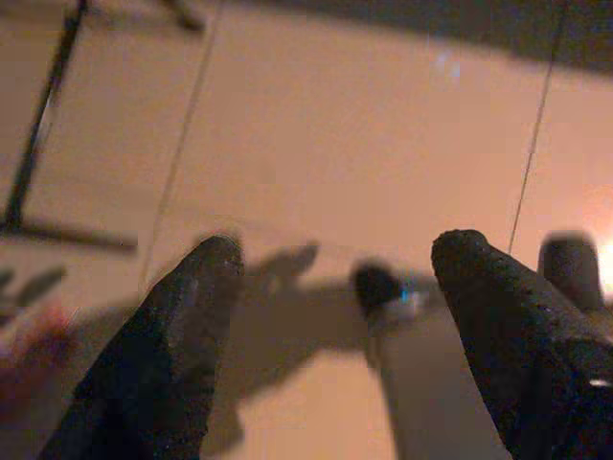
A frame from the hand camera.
Please identify which of the point at (x=320, y=222) and the point at (x=553, y=312) is nearest the camera. point at (x=553, y=312)
In this image, is the point at (x=319, y=214) over 45 inches away from the camera? Reply YES or NO. NO
Along the viewing direction, how far away is the point at (x=350, y=415), in inches? Leave out the unit. 23.7
I'd like the distance from the camera to the point at (x=389, y=179). In inches, please. Leave out the unit. 25.3
What's the camera depth reading for the point at (x=324, y=380), in inches? Leave out the unit. 24.2
